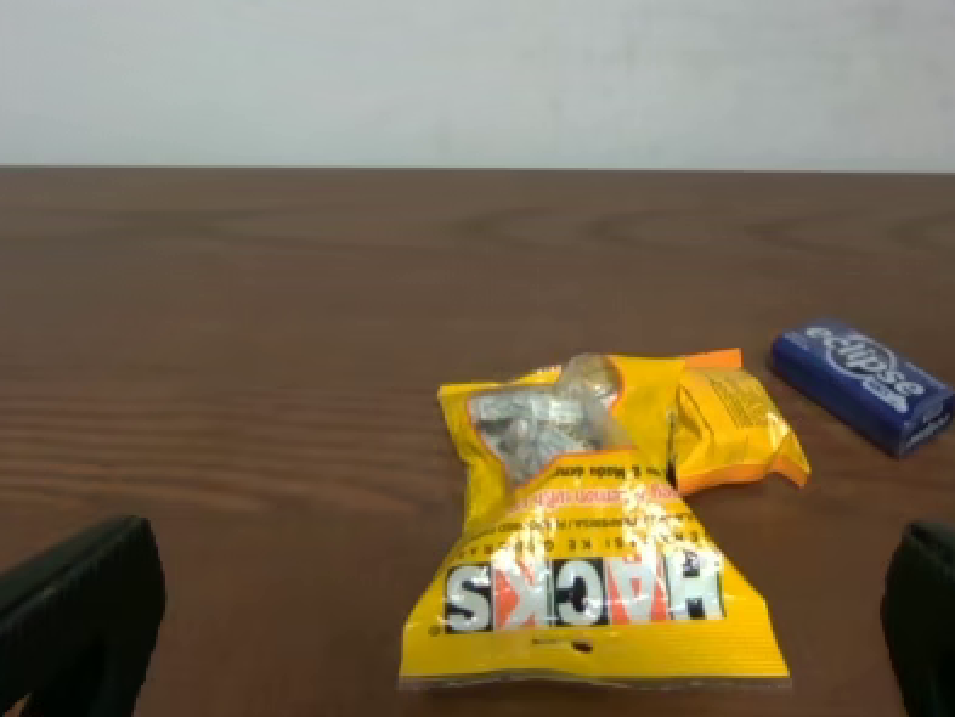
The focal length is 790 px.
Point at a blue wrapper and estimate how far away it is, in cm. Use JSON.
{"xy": [837, 365], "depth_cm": 35.9}
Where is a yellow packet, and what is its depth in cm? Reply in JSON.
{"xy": [589, 591], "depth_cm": 24.4}
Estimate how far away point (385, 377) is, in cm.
39.2
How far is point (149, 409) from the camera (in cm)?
37.1
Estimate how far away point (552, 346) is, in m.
0.414
